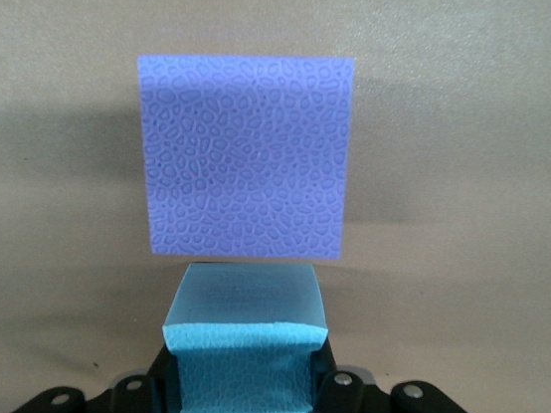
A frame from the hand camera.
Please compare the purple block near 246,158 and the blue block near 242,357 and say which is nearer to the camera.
purple block
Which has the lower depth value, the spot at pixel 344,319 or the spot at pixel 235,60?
spot at pixel 235,60
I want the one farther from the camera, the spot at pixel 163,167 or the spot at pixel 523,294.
spot at pixel 523,294
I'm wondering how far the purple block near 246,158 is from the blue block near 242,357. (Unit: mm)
69
